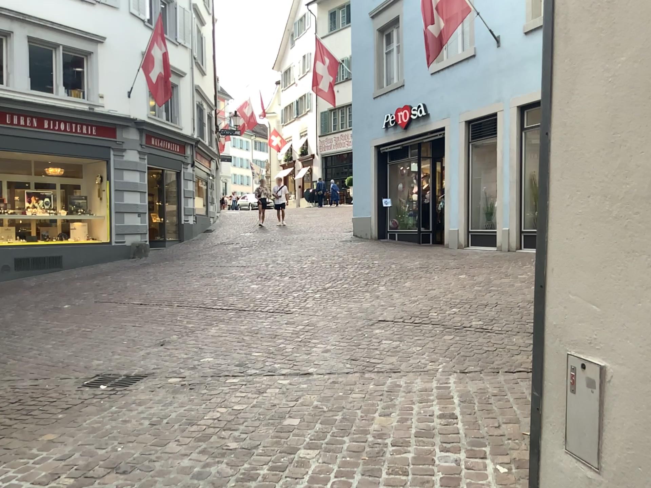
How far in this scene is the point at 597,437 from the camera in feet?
4.86

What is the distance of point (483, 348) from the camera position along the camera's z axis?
14.7ft

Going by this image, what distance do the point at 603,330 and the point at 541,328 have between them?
0.25 meters

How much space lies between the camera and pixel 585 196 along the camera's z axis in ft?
5.06

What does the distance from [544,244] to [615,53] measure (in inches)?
22.9

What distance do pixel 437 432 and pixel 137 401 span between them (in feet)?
6.85

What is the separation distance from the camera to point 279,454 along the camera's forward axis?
8.85 ft

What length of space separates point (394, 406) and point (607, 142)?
7.41 ft

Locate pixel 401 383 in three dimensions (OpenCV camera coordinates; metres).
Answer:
(0.57, 0.97, 3.73)

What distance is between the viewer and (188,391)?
3949 millimetres

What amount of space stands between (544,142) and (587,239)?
1.12ft

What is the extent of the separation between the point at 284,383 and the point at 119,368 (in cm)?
171

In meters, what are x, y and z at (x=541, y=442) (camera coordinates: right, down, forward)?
(0.70, 0.63, 1.70)

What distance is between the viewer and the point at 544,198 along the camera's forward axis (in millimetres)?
1702

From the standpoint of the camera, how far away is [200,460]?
2.68m

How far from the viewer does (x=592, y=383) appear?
1.50 metres

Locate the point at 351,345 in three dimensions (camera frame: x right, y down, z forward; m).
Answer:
(0.28, 0.93, 4.95)

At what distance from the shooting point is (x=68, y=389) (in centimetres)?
418
